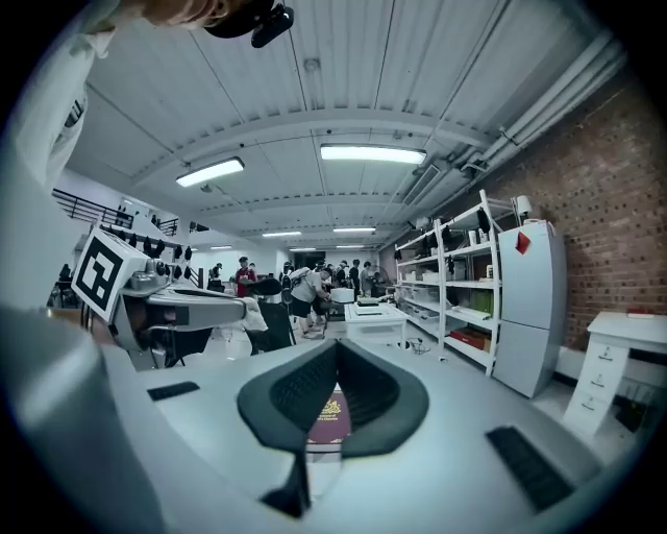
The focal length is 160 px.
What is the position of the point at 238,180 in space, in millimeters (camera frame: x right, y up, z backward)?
(-1826, 1484, -2374)

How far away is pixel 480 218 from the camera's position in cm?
125.3

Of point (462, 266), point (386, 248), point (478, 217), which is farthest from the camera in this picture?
point (386, 248)

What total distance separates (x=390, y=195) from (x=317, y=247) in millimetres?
2519

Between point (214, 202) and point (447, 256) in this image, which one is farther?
point (214, 202)

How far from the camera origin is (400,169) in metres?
2.31

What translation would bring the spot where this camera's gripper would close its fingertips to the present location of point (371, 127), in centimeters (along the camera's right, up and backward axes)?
(39.1, 166.1, -140.7)

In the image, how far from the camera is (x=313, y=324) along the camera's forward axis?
134.84 inches

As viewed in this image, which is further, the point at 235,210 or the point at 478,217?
the point at 235,210

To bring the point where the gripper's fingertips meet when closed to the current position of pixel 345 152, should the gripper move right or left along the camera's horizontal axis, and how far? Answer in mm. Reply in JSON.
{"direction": "right", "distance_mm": 75}

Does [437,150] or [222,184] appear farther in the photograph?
[222,184]

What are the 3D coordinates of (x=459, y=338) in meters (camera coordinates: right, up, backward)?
(1.692, -1.066, -1.783)

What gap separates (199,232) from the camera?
13.934ft

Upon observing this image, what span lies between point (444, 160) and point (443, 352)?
9.236 ft

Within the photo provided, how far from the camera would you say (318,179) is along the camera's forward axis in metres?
2.64

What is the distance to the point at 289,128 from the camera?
1.29m

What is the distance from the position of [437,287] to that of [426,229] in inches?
44.67

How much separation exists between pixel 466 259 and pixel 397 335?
1.91m

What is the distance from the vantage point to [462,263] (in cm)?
228.9

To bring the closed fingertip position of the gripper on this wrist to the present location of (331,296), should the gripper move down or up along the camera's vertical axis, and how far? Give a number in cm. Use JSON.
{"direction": "down", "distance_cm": 62.8}

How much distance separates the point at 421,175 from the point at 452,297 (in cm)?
202.4

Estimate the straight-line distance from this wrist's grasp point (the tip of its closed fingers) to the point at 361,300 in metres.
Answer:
1.56

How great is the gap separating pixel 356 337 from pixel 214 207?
426.4 centimetres

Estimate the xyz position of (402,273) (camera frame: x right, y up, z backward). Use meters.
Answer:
(1.666, -0.282, -3.955)

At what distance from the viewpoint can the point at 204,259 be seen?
14.291 feet

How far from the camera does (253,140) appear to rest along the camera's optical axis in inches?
61.53

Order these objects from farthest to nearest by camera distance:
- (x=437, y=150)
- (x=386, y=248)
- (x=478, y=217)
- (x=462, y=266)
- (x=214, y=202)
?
(x=386, y=248)
(x=214, y=202)
(x=462, y=266)
(x=437, y=150)
(x=478, y=217)
